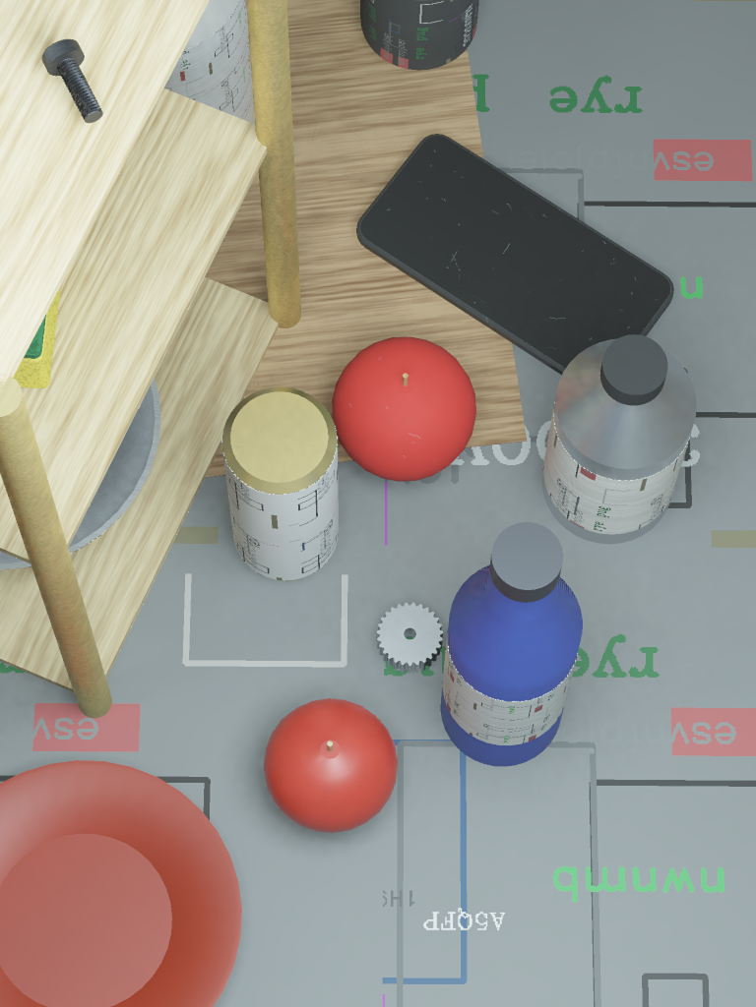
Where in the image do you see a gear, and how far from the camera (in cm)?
(404, 647), 139.8 cm

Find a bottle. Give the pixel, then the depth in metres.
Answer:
(511, 650), 1.241 metres

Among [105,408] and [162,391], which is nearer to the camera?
[105,408]

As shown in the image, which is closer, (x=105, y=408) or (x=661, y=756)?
(x=105, y=408)

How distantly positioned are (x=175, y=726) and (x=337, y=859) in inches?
4.10

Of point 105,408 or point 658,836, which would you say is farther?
point 658,836

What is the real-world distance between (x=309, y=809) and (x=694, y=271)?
1.187ft

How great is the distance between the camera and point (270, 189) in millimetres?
1320

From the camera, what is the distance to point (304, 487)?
130.2cm

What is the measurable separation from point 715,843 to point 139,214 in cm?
41.5

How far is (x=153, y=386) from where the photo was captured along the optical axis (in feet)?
4.625

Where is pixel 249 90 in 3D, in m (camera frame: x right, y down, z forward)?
(-0.066, -0.212, 1.455)

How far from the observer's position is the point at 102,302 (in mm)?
1253

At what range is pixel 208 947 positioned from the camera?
134.8 centimetres

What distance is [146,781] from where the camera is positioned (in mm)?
1373

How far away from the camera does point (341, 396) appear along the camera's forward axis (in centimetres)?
140.3

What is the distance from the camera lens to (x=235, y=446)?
1305mm

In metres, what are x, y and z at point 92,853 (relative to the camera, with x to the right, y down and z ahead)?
(-0.138, 0.169, 1.371)

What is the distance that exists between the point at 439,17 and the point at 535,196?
0.106m
